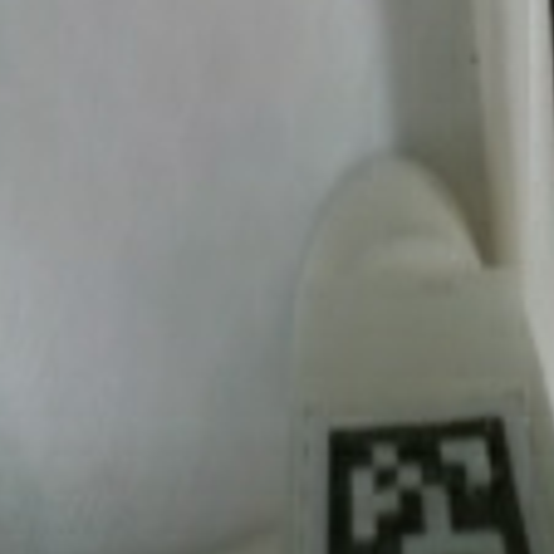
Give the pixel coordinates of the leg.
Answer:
[433, 478]

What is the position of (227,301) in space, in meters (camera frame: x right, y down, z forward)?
(-0.008, 0.002, 0.125)

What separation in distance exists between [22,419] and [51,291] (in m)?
0.013

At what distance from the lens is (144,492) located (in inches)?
5.09

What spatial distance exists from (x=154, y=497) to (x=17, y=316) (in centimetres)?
2.6

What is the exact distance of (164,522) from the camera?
0.130m

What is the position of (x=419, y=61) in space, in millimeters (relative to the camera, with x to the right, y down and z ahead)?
(21, -18, 115)

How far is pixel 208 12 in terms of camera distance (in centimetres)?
12.4

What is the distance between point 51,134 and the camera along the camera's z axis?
122mm

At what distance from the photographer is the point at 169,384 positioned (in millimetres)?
127

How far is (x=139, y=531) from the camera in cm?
13.0

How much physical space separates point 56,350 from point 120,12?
0.102 ft

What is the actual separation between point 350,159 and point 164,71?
0.030m

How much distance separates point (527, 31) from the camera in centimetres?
10.2

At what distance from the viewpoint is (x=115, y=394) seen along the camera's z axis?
12.8cm
